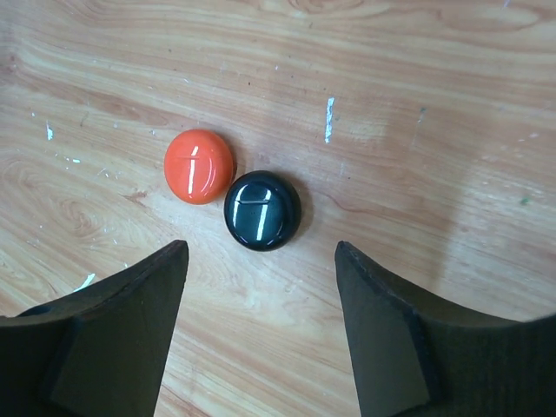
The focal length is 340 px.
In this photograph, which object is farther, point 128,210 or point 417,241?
point 128,210

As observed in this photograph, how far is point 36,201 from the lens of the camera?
311 mm

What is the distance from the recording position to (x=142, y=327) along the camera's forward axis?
0.100 m

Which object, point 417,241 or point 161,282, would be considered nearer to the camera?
point 161,282

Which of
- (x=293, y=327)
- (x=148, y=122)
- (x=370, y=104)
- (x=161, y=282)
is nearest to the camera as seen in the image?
(x=161, y=282)

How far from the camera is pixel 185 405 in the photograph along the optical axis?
256mm

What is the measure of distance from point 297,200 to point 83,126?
202 millimetres

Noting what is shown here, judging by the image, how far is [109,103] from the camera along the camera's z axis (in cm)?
26.7

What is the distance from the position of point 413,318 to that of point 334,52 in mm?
166

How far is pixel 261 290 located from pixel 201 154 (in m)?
0.097

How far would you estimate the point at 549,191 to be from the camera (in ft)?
0.520

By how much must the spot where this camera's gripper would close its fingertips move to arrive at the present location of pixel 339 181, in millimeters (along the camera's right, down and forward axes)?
(44, -34, 49)

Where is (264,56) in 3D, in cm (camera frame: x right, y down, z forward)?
(-0.7, -9.4, 21.1)

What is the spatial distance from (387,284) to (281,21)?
17.6 cm

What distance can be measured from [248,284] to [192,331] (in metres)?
0.063

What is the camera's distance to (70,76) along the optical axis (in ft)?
0.926

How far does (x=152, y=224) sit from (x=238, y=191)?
9.3cm

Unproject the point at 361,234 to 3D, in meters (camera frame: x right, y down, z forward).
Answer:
(0.050, 0.017, 0.195)

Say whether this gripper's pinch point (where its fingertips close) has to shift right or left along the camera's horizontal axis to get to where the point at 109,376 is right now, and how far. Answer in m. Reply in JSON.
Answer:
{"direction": "left", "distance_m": 0.034}

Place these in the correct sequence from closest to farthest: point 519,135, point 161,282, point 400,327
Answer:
1. point 400,327
2. point 161,282
3. point 519,135

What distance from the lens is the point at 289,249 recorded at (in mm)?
214

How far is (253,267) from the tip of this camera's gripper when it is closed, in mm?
79

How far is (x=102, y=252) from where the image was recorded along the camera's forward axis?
0.921 ft

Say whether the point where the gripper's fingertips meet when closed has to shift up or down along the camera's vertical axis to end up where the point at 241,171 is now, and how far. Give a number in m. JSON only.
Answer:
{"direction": "up", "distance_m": 0.042}

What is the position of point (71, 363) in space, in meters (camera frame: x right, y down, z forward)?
(-0.040, 0.031, 0.066)

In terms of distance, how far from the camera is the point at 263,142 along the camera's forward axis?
8.49 inches

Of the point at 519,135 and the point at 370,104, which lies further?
the point at 370,104
